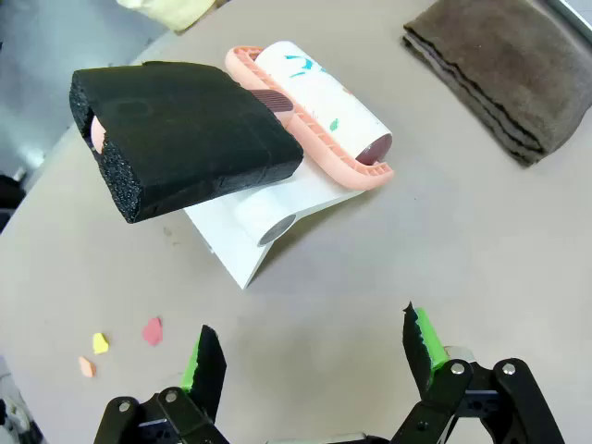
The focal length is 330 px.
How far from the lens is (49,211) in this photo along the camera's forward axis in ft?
0.918

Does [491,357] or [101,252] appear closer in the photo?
[491,357]

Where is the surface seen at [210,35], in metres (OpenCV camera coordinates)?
(-0.090, -0.198, 0.275)

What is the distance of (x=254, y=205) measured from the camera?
15.2 centimetres

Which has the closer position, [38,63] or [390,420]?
[390,420]

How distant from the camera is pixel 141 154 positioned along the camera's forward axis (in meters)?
0.096

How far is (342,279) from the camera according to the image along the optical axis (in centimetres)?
23.7

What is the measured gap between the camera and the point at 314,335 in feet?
0.771

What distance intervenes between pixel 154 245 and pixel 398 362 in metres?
0.213

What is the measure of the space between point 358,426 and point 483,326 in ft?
0.396

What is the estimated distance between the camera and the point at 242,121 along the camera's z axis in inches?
5.36

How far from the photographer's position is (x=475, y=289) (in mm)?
223

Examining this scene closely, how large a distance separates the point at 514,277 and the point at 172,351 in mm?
276

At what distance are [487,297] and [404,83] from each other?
0.181 m

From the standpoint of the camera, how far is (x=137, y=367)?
250mm

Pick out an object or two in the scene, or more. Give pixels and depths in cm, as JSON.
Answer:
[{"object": "roller", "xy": [319, 97], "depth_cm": 19.1}]

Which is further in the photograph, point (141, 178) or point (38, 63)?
point (38, 63)

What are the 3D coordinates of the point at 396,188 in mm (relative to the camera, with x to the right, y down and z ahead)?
(69, -38, 238)
